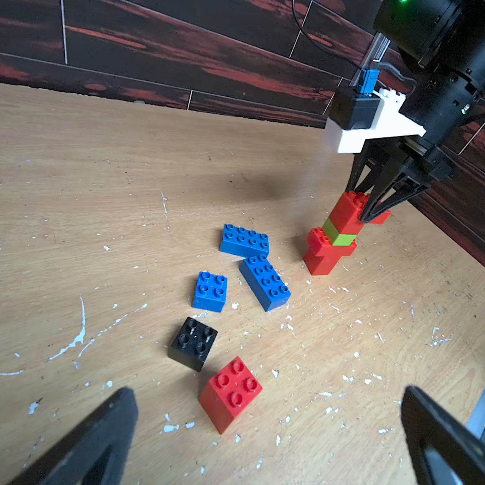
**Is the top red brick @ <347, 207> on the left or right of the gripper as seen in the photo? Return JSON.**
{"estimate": "right"}

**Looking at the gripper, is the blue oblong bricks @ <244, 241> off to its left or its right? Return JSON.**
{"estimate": "left"}

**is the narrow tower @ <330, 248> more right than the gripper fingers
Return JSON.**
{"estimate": true}

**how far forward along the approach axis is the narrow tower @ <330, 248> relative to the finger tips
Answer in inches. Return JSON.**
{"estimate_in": 9.9}

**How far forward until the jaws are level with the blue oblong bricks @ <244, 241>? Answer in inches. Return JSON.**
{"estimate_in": 10.0}

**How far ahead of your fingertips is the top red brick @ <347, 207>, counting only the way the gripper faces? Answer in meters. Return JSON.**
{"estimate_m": 0.245}

